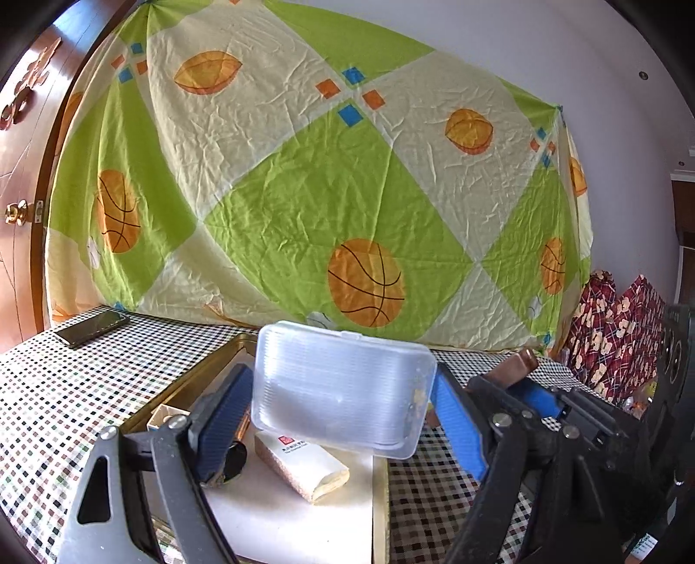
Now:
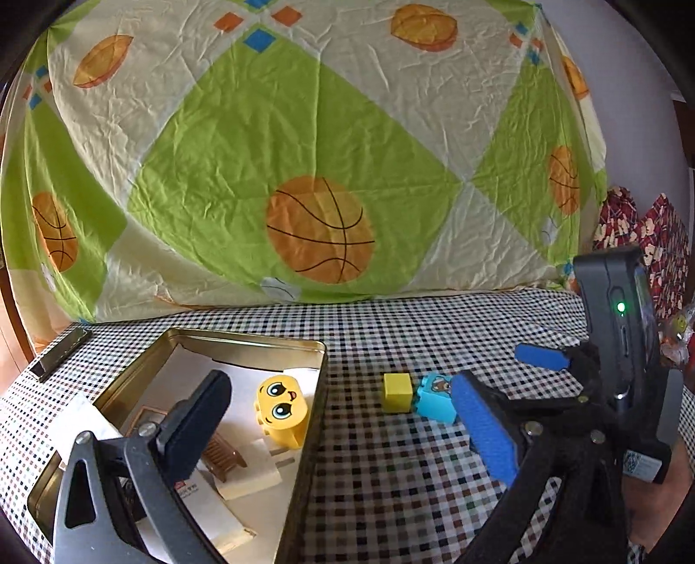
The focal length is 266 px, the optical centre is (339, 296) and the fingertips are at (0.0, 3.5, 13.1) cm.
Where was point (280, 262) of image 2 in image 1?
[331, 302]
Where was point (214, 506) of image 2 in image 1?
[319, 454]
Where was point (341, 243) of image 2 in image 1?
[380, 296]
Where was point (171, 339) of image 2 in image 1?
[241, 342]
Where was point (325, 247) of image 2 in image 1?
[367, 297]
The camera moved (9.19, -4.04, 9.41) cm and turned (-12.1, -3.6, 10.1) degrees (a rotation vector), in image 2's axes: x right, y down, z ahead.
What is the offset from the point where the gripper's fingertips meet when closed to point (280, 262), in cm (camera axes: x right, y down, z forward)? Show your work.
In image 1: (331, 302)
Lens distortion: small
Without the rotation = (331, 302) rotated by (12.1, 3.6, -10.1) degrees = (344, 245)
Shift in x = 344 - 280 = 64 px
Pixels from centre = 344 - 339 = 5 px
Depth = (focal length × move right - pixels from centre × move ahead) / shift = (266 × 9.19 - 5 × 9.41) / 64 = (2444.54 - 47.05) / 64 = 2397.49 / 64 = 37.5 cm
Right of the camera ≈ -8.5 cm
Down from the camera ≈ -4.9 cm
From the fingertips = (right, down, depth) - fingertips = (-8.5, -4.9, 37.5) - (0.0, 3.5, 13.1) = (-8.5, -8.4, 24.4) cm
Between the fingers? no
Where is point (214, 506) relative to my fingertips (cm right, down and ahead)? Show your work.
In image 1: (319, 454)
Lens distortion: too large to triangulate
Depth by eye ≈ 11.2 cm
Right of the camera ≈ -7.8 cm
Down from the camera ≈ 13.0 cm
From the fingertips = (right, down, depth) - fingertips = (-7.8, 13.0, 11.2) - (0.0, 3.5, 13.1) = (-7.8, 9.5, -1.9) cm
Between the fingers? no
